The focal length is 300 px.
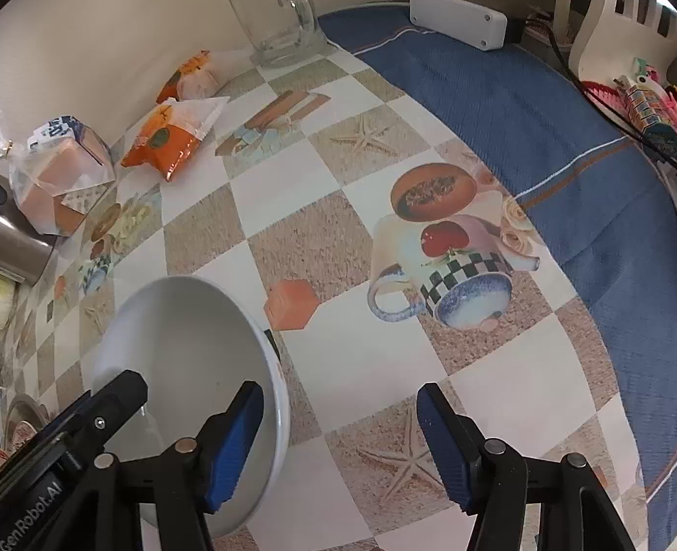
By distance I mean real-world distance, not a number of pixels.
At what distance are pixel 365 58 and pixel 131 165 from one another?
0.837ft

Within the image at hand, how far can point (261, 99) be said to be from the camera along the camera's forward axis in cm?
24.4

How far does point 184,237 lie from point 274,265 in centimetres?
8.4

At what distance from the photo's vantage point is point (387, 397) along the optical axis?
0.430ft

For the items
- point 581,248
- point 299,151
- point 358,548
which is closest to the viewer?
point 358,548

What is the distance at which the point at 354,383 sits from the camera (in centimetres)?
13.7

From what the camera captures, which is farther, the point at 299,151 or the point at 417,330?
the point at 299,151

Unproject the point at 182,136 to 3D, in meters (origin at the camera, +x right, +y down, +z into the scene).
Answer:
(-0.131, -0.122, 0.212)

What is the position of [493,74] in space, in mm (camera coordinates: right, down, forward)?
(138, -187, 200)

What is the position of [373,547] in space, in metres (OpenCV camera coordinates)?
(0.018, 0.133, 0.102)

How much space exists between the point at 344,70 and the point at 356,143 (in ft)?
0.372

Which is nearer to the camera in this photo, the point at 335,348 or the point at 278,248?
the point at 335,348

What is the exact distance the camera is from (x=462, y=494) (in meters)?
0.058

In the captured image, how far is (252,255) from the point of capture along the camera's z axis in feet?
0.583

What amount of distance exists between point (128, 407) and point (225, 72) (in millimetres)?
341

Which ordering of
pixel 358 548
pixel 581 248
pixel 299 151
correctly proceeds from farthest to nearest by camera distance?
pixel 299 151
pixel 581 248
pixel 358 548

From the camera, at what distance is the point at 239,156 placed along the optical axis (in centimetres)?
21.7

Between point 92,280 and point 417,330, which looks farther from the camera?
point 92,280

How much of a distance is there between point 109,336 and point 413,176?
0.195 meters

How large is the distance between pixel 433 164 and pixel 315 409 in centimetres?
15.7

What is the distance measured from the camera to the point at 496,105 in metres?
0.184

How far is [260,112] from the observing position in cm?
23.5

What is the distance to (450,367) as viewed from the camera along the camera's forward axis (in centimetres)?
12.9
